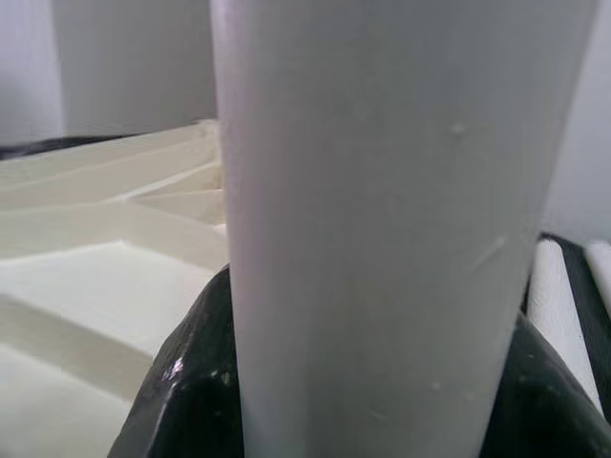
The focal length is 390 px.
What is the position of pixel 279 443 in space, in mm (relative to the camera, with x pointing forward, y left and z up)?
(57, 4, -33)

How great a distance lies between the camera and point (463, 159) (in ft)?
0.162

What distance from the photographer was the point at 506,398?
0.192 feet

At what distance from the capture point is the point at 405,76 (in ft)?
0.147

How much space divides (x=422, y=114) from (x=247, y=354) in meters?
0.041

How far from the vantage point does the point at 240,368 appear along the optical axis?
59 millimetres

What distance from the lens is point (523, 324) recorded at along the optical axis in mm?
66

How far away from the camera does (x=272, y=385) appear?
0.055 metres

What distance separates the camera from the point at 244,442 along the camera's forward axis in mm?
61

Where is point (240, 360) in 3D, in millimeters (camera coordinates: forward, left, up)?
(58, 10, -21)

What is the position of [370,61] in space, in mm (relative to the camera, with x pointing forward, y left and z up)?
(44, -7, 19)

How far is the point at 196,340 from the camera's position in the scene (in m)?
0.061

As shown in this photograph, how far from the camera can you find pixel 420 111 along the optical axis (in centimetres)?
4.6
